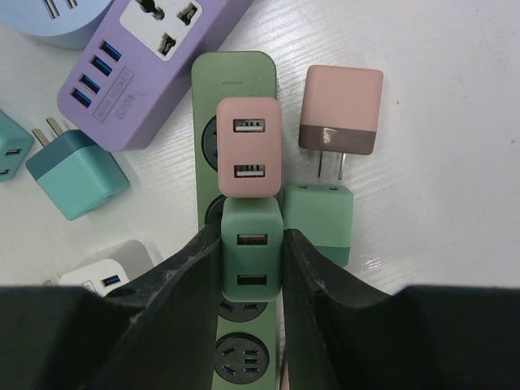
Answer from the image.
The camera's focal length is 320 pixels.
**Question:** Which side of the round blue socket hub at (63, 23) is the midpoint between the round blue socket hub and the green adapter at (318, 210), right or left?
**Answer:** right

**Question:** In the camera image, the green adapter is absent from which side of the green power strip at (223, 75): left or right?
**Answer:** left

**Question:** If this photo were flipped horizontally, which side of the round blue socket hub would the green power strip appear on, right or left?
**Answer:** left

